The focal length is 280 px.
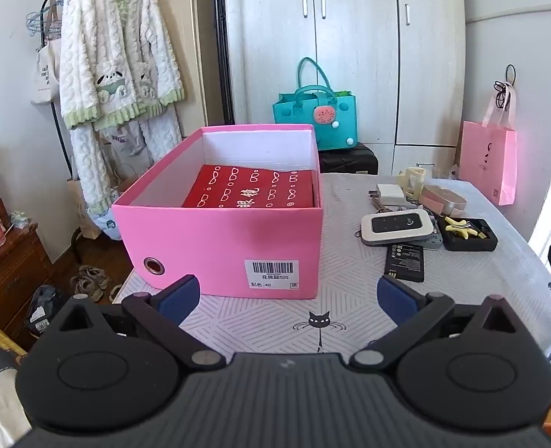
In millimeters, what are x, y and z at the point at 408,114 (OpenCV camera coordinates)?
(594, -489, 1068)

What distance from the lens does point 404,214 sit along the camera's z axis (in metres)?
0.358

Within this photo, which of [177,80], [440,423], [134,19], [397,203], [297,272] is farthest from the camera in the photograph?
[177,80]

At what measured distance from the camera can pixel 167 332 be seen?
6.9 centimetres

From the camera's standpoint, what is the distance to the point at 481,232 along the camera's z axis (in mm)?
316

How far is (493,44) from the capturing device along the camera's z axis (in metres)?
0.672

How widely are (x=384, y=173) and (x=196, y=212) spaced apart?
1196 millimetres

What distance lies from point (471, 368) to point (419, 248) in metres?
0.311

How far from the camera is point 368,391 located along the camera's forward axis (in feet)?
0.158

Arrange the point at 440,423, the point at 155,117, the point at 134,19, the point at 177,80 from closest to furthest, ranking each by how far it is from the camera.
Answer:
1. the point at 440,423
2. the point at 134,19
3. the point at 177,80
4. the point at 155,117

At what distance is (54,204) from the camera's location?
1174mm

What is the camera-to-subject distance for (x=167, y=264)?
0.271 metres

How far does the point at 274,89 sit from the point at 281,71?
0.278 feet

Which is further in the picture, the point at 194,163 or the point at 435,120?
the point at 435,120

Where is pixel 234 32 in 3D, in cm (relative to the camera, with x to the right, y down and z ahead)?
(-17.4, -78.1, 92.8)

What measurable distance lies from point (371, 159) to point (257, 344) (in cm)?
92.7

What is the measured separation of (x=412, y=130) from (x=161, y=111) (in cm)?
113.5

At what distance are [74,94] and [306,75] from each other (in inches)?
35.01

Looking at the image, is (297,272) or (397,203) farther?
(397,203)

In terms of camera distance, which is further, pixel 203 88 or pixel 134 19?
pixel 203 88

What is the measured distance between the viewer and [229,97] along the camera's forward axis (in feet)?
3.631

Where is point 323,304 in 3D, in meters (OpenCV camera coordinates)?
(0.049, 0.082, 0.272)

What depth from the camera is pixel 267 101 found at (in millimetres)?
1090
